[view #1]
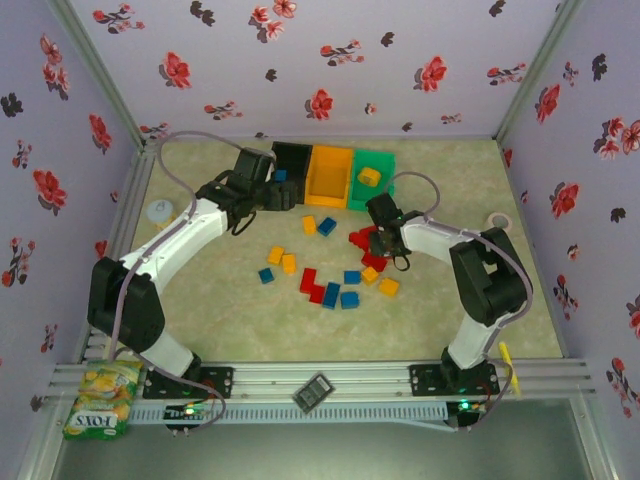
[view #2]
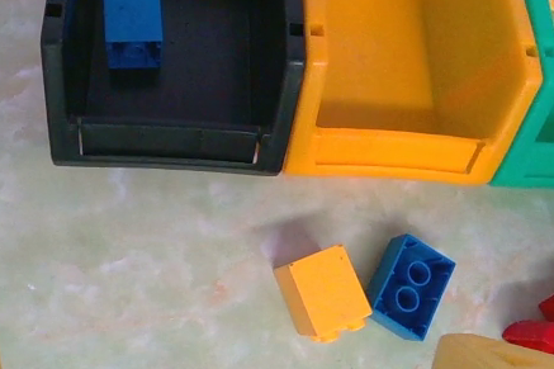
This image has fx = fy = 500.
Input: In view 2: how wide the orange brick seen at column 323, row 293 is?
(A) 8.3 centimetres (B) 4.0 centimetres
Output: B
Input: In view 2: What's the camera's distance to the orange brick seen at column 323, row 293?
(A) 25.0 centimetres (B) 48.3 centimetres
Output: A
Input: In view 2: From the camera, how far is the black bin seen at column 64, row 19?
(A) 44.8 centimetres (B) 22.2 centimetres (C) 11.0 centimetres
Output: B
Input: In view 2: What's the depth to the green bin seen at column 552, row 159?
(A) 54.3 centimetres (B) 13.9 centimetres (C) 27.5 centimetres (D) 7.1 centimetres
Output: C
